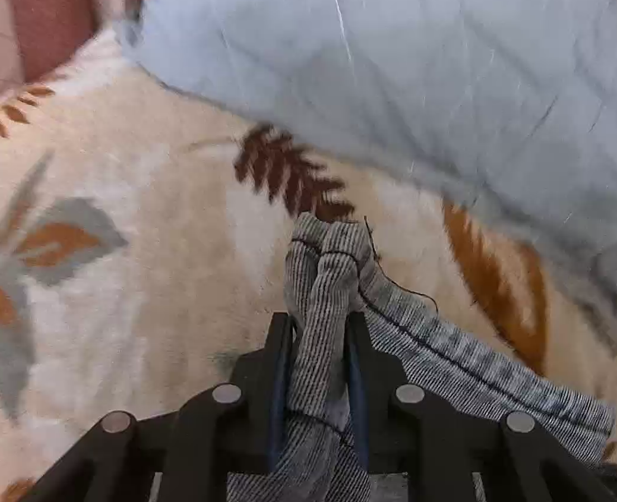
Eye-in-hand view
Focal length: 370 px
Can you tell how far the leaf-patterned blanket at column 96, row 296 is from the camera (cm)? 16.8 centimetres
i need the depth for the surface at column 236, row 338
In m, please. 0.179 metres
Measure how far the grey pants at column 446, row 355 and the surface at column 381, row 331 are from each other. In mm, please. 27 millimetres
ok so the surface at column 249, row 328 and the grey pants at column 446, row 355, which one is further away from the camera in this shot the surface at column 249, row 328
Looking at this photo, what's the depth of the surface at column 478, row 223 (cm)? 27.1 centimetres
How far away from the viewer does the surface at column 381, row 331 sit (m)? 0.126 metres
